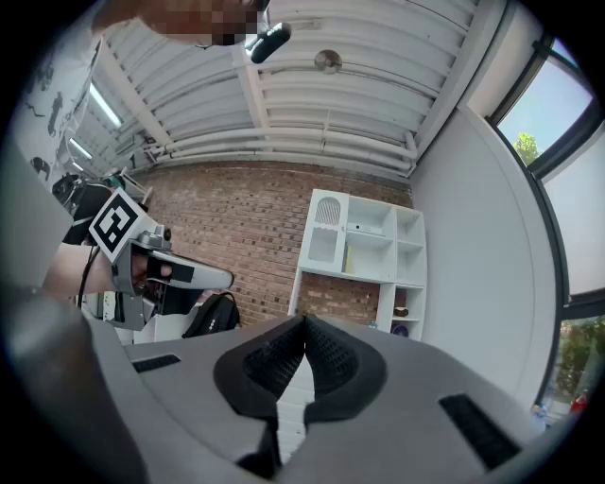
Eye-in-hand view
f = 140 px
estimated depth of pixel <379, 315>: 105 cm.
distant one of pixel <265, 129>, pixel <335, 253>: Pixel <265, 129>.
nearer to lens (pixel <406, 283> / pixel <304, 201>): Pixel <406, 283>.
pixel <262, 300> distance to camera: 128 cm.
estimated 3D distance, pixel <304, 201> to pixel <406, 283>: 127 cm.
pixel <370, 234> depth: 107 cm.
